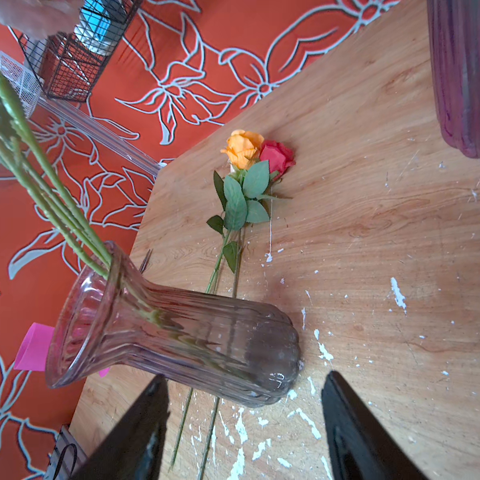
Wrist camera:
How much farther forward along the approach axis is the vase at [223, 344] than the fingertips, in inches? 4.2 in
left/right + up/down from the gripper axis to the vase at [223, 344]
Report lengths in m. left 0.019 m, down 0.099 m
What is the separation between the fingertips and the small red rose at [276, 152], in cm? 35.1 cm
